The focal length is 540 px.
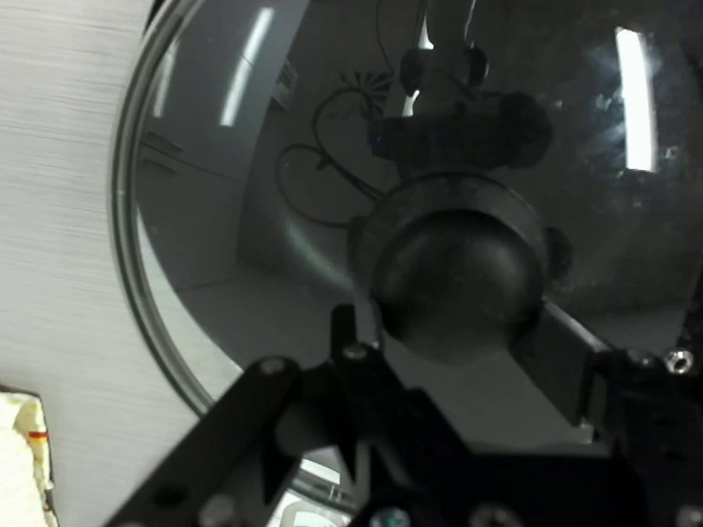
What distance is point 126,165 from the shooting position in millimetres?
210

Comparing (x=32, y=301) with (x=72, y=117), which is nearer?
(x=72, y=117)

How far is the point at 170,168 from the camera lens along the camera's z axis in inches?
8.74

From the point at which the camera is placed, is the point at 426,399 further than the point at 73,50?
No

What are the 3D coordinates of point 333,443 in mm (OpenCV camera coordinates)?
(-4, 41, 121)

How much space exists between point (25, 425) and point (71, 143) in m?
0.249

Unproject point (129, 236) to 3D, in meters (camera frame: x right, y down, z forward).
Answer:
(-0.090, -0.011, 0.217)

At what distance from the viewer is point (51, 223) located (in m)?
0.367

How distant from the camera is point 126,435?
0.453 m

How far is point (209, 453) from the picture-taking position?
0.304 feet

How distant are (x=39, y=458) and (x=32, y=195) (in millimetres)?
250

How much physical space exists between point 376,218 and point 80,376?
0.358m

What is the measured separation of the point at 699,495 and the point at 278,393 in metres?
0.073

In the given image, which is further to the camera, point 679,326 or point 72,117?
point 72,117

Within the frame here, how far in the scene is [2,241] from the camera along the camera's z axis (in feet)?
1.248

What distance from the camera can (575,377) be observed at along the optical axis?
13.0 cm

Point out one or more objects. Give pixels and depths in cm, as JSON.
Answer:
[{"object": "dark round knob", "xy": [458, 271], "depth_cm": 15.5}]

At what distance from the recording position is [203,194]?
0.230m
